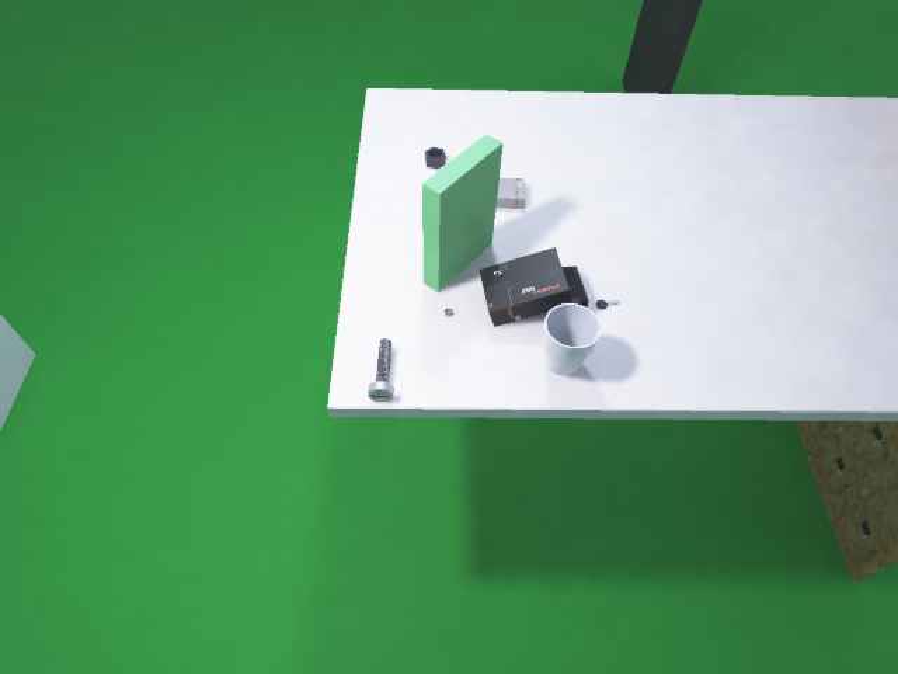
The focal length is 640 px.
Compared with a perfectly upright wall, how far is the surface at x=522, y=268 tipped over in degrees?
72

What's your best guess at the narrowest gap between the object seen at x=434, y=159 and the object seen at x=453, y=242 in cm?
19.5

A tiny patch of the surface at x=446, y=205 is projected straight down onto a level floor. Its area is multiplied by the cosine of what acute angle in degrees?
90

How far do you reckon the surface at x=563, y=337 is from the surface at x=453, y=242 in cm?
22.9

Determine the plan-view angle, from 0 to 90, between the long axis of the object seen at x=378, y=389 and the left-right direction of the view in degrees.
89

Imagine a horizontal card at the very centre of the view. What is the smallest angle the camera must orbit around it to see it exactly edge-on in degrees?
54

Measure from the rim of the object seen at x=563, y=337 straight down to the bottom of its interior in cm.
9.0

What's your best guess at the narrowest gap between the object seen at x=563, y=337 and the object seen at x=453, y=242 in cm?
19.5

